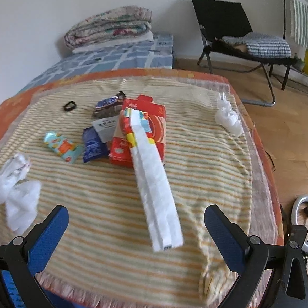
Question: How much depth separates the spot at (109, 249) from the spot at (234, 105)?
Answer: I'd say 17.2 cm.

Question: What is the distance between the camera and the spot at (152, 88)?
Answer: 37.8 cm, roughly.

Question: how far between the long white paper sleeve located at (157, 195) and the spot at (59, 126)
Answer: Roughly 26.5 cm.

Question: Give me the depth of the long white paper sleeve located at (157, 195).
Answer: About 18.0 cm from the camera.

